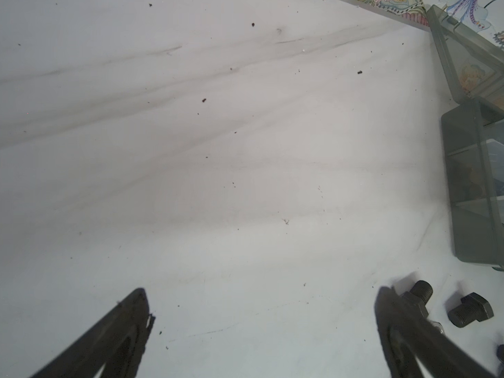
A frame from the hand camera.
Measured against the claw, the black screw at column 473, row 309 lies right.
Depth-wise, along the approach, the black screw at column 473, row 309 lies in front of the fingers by 0.09 metres.
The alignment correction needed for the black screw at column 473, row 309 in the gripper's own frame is 0.22 metres to the right and 0.14 metres down.
